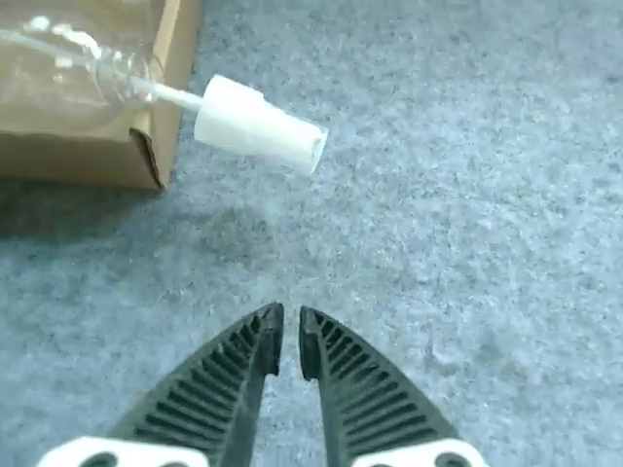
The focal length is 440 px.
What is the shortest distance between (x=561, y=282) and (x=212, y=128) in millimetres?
150

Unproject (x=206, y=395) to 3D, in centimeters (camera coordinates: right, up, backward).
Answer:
(-2.4, -3.3, -9.1)

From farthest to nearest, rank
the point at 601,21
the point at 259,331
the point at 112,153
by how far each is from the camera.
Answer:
the point at 601,21 → the point at 112,153 → the point at 259,331

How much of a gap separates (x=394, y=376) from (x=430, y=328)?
76mm

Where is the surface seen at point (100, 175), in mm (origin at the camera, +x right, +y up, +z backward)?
(-86, 23, -170)

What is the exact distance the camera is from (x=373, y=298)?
0.561ft

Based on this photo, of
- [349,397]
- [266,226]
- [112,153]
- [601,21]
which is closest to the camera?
[349,397]

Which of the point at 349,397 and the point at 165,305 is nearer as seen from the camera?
the point at 349,397

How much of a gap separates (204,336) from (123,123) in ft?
0.258

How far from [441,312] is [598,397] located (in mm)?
65

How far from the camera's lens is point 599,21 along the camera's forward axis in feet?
0.840

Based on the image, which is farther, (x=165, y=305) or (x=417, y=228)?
(x=417, y=228)

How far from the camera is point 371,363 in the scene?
0.103 meters

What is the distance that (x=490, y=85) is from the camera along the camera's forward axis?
22.5cm

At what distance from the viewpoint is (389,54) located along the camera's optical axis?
226mm

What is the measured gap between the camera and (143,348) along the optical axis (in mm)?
155

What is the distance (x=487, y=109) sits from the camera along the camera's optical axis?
0.218m

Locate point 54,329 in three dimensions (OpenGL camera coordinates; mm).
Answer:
(-94, -33, -155)

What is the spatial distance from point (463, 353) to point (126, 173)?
5.71 inches

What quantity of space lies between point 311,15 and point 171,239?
0.143 metres

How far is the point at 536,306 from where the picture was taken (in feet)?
0.581

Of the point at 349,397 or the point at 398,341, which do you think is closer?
the point at 349,397

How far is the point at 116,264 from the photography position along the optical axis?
6.54 inches
